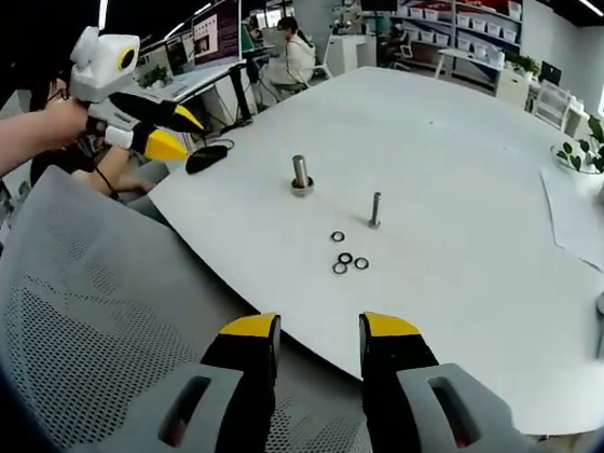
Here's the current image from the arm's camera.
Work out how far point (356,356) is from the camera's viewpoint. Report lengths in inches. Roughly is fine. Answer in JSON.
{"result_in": 8}

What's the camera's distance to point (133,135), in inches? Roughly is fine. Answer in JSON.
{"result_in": 6}

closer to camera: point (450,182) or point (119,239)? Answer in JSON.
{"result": "point (119,239)"}

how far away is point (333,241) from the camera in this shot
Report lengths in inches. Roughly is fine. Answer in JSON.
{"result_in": 12}

